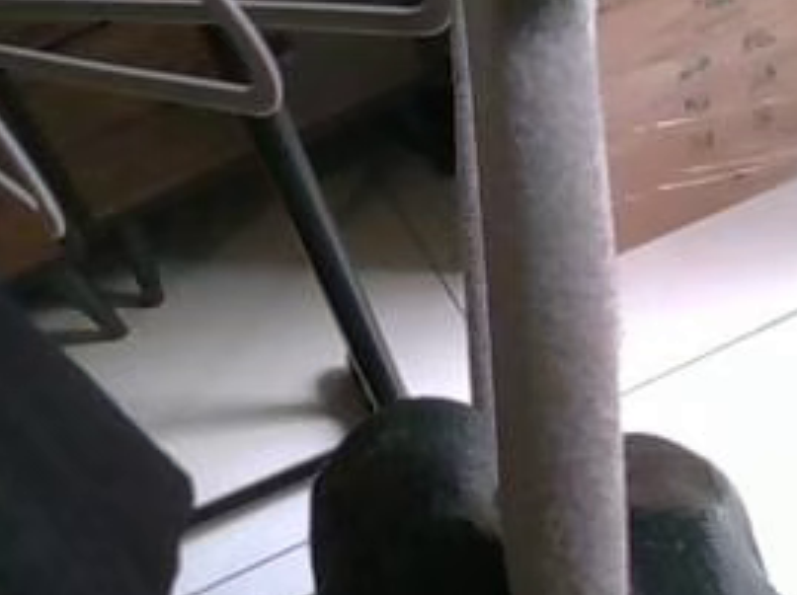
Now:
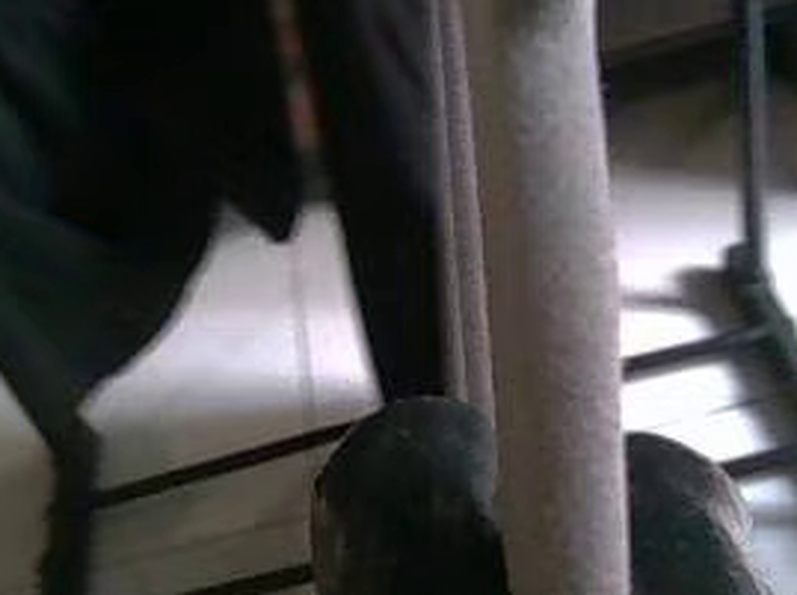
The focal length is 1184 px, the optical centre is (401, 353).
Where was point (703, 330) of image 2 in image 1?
[335, 443]
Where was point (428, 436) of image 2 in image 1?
on the gripper
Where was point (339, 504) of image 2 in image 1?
on the gripper
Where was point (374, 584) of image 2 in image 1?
on the gripper
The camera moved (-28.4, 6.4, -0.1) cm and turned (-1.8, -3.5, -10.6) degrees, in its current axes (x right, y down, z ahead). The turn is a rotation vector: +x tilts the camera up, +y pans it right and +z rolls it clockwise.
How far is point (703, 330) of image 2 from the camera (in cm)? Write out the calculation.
Same point in image 1: (335, 443)
Lens distortion: small
With the camera's turn undone = (335, 443) rotated by (1.8, 3.5, 10.6) degrees = (395, 399)
Parallax in x = 395 - 703 = -308 px
Pixels from centre = 395 - 401 = -6 px
Depth = (focal length × move right - pixels from centre × move ahead) / parallax = (1184 × (-28.4) - (-6) × (-0.1)) / (-308) = (-33625.6 - 0.6) / (-308) = -33626.2 / (-308) = 109.2 cm
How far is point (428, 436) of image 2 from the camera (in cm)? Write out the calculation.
Same point in image 1: it moves with the camera, so can't triangulate
Depth by eye ≈ 8.2 cm
